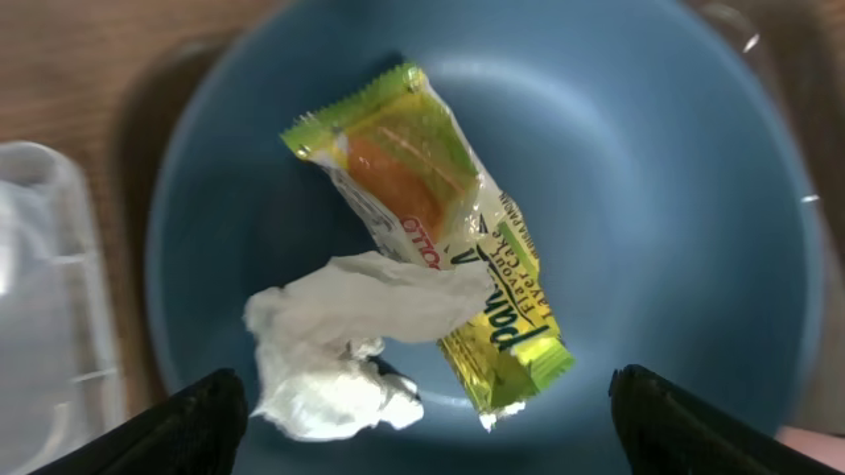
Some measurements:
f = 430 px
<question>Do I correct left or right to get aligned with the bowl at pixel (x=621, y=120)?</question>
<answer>Right.</answer>
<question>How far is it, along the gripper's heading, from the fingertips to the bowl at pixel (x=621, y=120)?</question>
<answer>0.09 m.</answer>
